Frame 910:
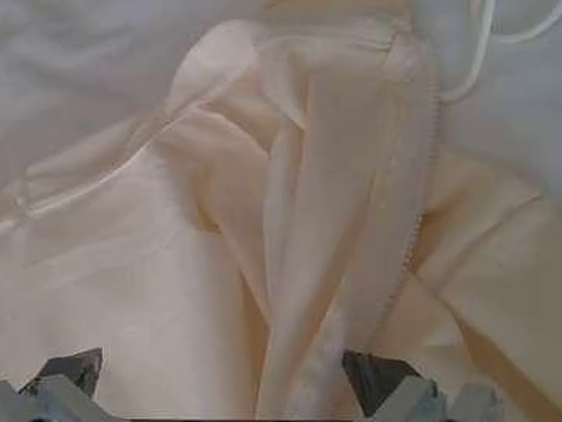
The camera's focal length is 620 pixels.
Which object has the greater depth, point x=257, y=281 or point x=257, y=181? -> point x=257, y=181
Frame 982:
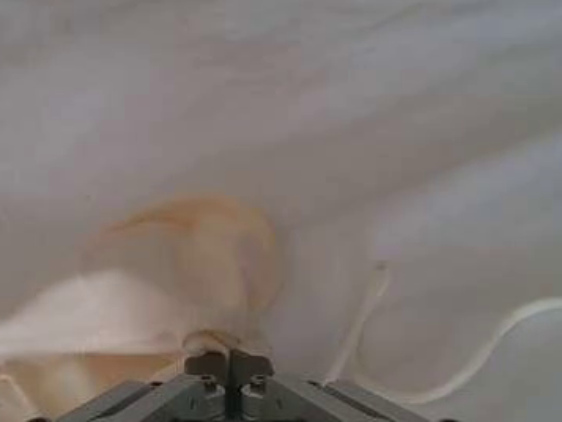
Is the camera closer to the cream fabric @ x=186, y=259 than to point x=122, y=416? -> no
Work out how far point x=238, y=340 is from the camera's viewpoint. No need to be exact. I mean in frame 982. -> 212 millimeters
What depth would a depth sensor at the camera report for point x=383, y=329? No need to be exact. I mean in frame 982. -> 211 millimeters
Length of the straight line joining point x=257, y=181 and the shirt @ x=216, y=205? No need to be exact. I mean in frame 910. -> 24 millimeters
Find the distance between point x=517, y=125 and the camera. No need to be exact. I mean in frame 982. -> 271 millimeters
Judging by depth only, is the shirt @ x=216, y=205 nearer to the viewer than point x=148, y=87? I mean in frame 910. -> yes
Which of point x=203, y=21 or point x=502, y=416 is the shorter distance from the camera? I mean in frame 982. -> point x=502, y=416
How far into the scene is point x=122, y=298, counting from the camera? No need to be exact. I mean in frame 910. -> 338 millimeters
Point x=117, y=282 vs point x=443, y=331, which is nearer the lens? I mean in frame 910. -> point x=443, y=331
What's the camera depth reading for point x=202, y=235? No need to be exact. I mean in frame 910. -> 300 millimeters
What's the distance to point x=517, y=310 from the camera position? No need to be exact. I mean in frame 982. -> 204 millimeters
